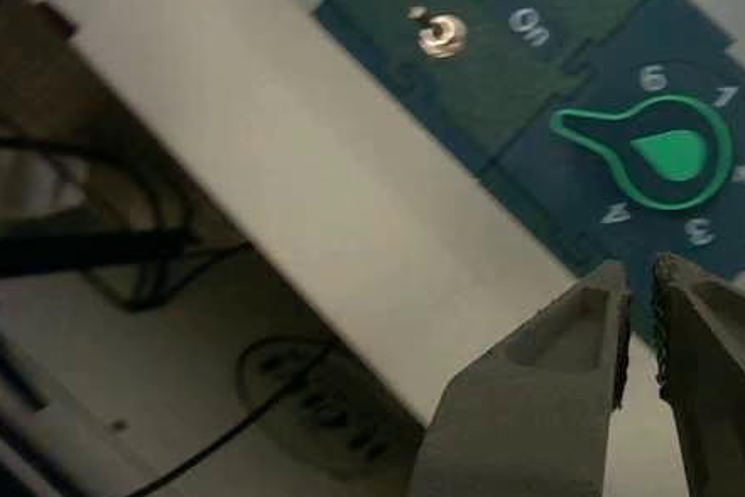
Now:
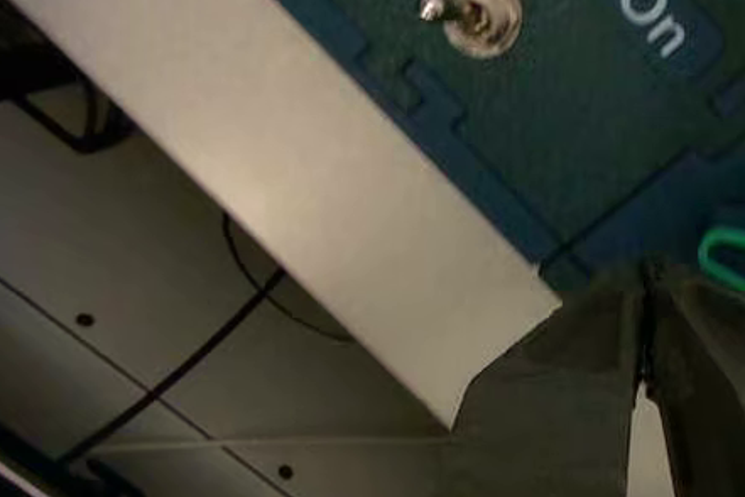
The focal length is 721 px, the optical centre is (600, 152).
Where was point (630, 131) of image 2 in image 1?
[523, 87]
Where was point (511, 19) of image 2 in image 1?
[458, 35]
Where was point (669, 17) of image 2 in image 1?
[540, 26]
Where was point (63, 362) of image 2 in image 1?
[101, 451]
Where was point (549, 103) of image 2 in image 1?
[480, 78]
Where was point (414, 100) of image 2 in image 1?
[409, 85]
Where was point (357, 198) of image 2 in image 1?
[365, 233]
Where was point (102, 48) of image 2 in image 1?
[201, 145]
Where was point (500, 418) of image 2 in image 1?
on the gripper
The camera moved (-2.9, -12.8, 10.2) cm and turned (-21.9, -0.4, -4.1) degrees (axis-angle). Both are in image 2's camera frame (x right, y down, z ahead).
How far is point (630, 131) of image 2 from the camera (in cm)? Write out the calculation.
In image 1: (523, 87)
Lens distortion: small
Without the rotation = (523, 87) rotated by (21.9, 0.4, 4.1) degrees = (535, -222)
Parallax in y = -222 - 131 = -353 px
Pixels from centre = -222 - 152 = -374 px
Depth = (focal length × move down - pixels from centre × move ahead) / parallax = (721 × (-12.8) - (-374) × 10.2) / (-353) = (-9228.8 - (-3814.8)) / (-353) = -5414 / (-353) = 15.3 cm
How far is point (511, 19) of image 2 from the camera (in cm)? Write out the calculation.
In image 1: (458, 35)
Lens distortion: small
Without the rotation = (458, 35) rotated by (21.9, 0.4, 4.1) degrees = (463, -295)
Parallax in y = -295 - 19 = -314 px
Pixels from centre = -295 - 152 = -447 px
Depth = (focal length × move down - pixels from centre × move ahead) / parallax = (721 × (-12.8) - (-447) × 10.2) / (-314) = (-9228.8 - (-4559.4)) / (-314) = -4669.4 / (-314) = 14.9 cm
